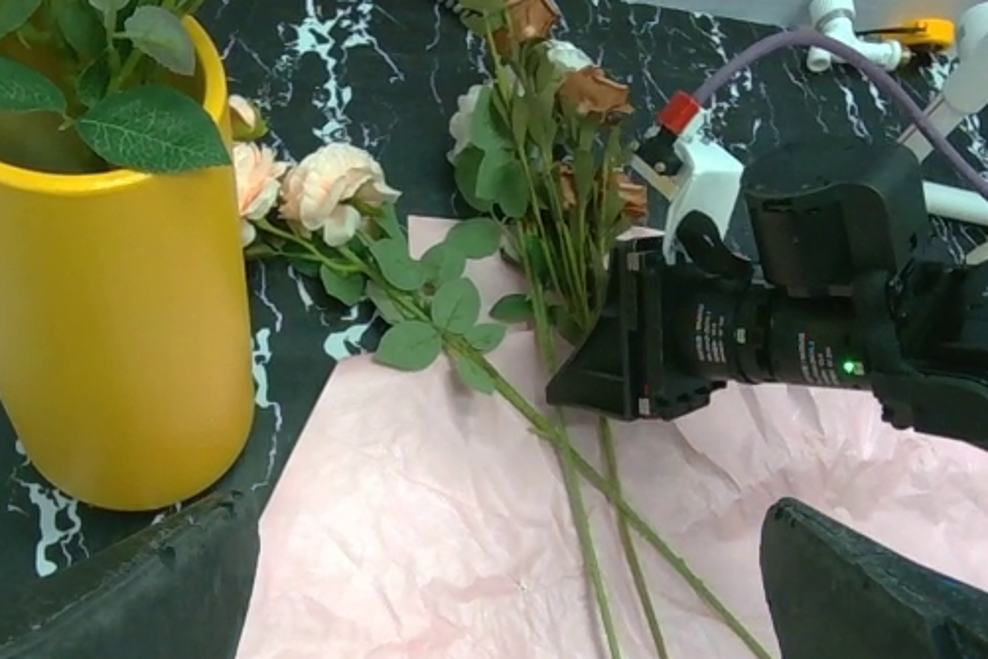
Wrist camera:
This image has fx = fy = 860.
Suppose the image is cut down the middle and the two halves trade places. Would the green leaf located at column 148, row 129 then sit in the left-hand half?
no

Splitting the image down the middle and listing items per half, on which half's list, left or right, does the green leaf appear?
left

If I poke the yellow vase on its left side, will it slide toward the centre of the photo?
yes

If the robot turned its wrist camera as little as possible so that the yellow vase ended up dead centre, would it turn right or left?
left

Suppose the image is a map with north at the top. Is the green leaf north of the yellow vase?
yes

